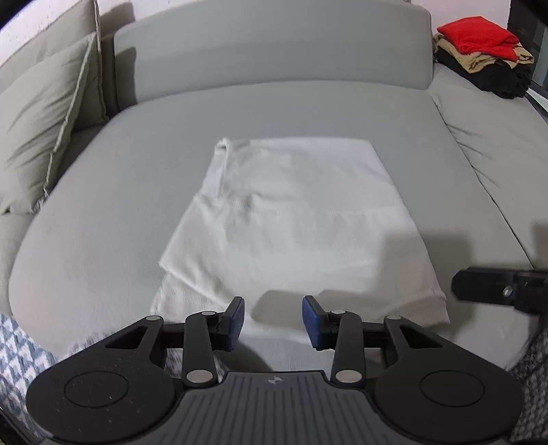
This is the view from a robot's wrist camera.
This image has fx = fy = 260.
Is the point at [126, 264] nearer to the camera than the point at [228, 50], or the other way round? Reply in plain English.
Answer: That would be the point at [126, 264].
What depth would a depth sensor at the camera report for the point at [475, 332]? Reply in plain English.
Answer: Close to 16.0 cm.
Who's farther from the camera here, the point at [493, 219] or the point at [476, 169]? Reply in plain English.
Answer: My answer is the point at [476, 169].
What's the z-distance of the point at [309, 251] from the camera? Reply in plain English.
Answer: It's 22.7 cm away.
